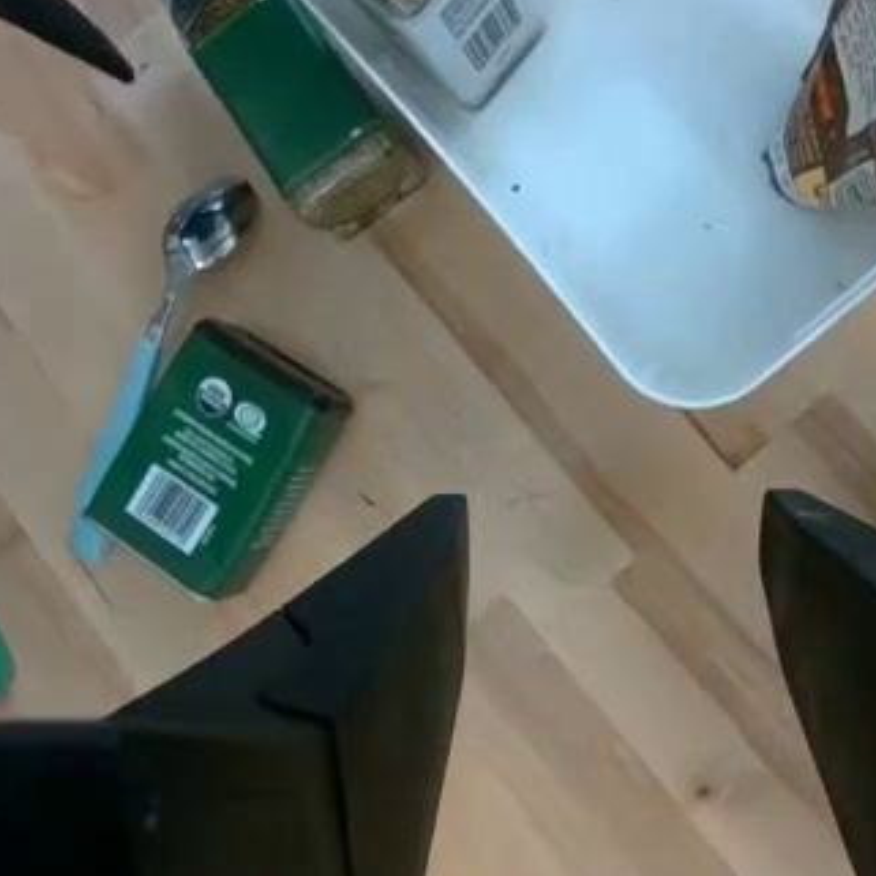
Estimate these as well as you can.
With the green spice tin @ (206, 487) as the goal, is the required motion of the tray @ (702, 274) to the left or to the right in the image?
Answer: Left.
When the green spice tin @ (206, 487) is moved to the tray @ (702, 274), is the motion up or down in the image?
Answer: Up.
Is the green spice tin @ (206, 487) thinner than 30 mm in width? Reply YES or NO.
Answer: NO.
